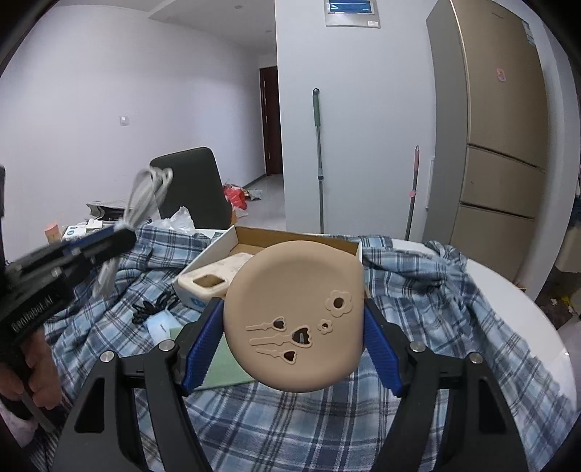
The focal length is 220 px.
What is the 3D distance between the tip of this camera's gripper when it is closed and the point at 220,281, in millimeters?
186

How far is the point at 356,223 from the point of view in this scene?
4.633 feet

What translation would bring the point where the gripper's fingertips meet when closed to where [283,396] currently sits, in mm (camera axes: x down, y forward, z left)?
(116, 54, 7)

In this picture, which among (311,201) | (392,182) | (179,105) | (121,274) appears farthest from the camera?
(179,105)

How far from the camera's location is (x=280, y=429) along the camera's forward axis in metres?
0.150

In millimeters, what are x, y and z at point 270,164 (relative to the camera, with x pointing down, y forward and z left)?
(-1501, 4093, 366)

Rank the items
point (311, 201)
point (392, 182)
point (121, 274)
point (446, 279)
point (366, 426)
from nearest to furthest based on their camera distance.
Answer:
point (366, 426) < point (446, 279) < point (121, 274) < point (392, 182) < point (311, 201)

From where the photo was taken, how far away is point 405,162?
1.137 meters

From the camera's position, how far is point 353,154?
1216 mm

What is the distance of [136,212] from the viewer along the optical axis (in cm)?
13.9

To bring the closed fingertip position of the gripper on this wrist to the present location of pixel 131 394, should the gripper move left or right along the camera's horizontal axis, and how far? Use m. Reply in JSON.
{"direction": "left", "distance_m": 0.063}

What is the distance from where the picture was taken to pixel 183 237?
40.0cm

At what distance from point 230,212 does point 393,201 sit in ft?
3.341

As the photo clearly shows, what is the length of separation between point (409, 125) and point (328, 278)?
52.53 inches

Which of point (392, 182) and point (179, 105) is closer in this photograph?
point (392, 182)

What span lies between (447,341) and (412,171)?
122.7cm

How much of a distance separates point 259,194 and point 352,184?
2063 mm

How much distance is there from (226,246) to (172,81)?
2.305 metres

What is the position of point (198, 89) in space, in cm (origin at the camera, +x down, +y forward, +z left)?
(-180.4, 200.8, 106.5)

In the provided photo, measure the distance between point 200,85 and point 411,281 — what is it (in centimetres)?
286.4

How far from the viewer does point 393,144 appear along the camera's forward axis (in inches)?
43.79

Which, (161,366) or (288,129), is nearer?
(161,366)

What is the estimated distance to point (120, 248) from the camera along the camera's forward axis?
12.4cm

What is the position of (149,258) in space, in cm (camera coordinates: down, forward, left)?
(2.9, 35.2, 25.7)

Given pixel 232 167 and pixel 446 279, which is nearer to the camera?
pixel 446 279

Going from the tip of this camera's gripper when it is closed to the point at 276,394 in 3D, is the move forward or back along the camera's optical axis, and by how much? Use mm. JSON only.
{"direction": "forward", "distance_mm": 57}

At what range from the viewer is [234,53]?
2.401 meters
